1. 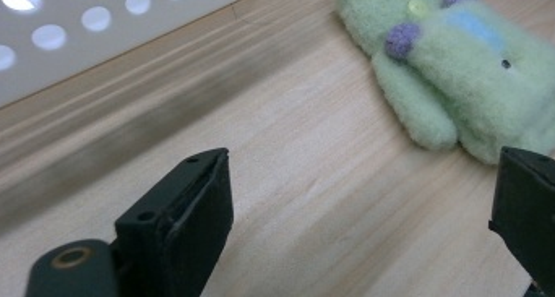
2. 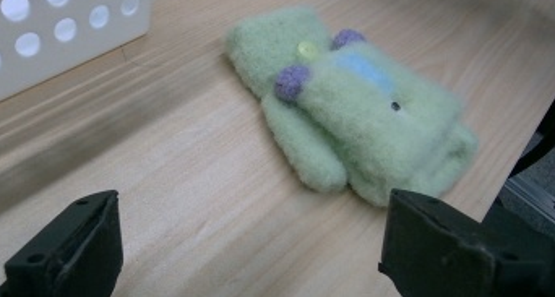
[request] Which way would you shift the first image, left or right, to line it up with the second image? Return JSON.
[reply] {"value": "left"}
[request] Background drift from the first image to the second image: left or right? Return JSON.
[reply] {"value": "left"}
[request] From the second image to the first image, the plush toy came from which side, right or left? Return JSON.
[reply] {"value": "left"}
